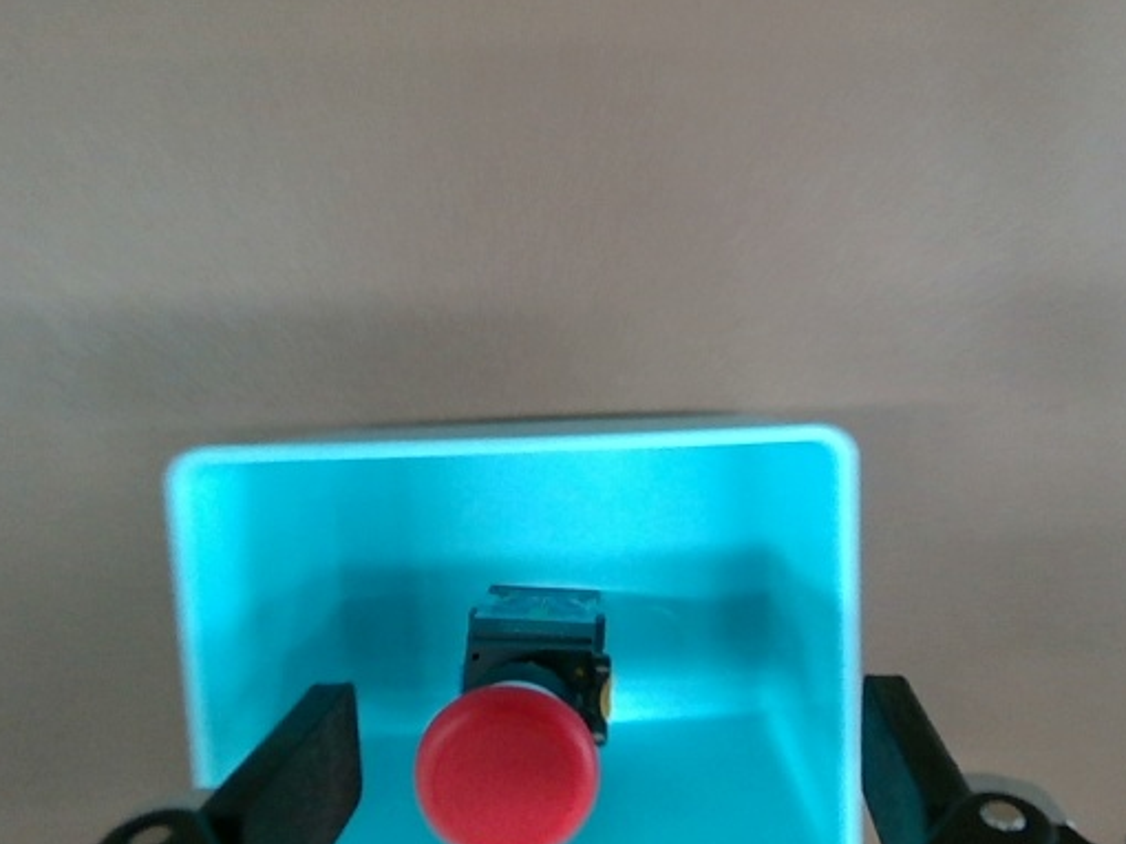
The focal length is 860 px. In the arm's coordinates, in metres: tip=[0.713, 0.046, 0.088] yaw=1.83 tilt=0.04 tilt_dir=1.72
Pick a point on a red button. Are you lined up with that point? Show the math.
Red button: pixel (508, 758)
Going straight down, the gripper lands at: (622, 556)
Offset right in the image ~ -0.022 m
Offset up in the image ~ -0.018 m
Image right, in the arm's axes = (cos(yaw), sin(yaw)) = (cos(1.83), sin(1.83)) = (-0.256, 0.967)
Image up, in the arm's axes = (-sin(yaw), cos(yaw)) = (-0.967, -0.256)
Move = offset right * image right + offset up * image up = -0.022 * (-0.256, 0.967) + (-0.018) * (-0.967, -0.256) = (0.023, -0.017) m
Target = tip + move = (0.713, 0.046) + (0.023, -0.017) = (0.736, 0.029) m
Distance to move = sqrt(0.023**2 + (-0.017)**2) = 0.029 m
Lined up (within 0.02 m)? 0.029 >= 0.02, so no
